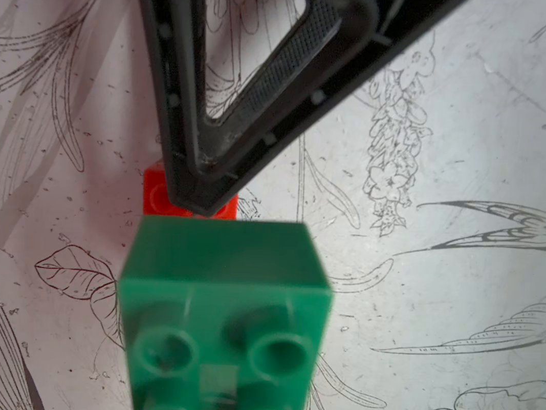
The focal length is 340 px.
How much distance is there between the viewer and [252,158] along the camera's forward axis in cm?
9.7

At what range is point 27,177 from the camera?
0.154 metres

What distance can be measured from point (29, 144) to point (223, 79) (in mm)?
97

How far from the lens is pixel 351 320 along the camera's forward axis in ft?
0.647

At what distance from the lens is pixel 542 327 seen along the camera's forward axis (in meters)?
0.215

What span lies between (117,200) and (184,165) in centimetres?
8.5

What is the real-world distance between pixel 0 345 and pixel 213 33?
0.194m

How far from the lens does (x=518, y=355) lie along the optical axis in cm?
21.7

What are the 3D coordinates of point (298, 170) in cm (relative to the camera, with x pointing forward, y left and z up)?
(17.5, -1.1, 1.5)

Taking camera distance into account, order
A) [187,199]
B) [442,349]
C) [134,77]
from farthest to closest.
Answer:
[442,349], [134,77], [187,199]

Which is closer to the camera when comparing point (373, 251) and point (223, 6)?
point (223, 6)

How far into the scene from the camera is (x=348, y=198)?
18.2cm

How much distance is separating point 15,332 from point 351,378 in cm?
19.6

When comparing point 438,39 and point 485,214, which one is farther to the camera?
point 485,214

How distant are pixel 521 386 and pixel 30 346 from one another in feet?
0.948

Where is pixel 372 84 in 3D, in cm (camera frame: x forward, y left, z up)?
(17.3, -4.3, 5.0)

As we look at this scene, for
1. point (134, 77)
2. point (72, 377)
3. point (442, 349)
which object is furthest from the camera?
point (442, 349)

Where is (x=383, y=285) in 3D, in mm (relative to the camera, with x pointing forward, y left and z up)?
(195, -57, -41)

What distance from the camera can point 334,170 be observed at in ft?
0.584

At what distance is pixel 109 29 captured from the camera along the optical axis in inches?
5.87

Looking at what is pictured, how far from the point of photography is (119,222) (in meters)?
0.166
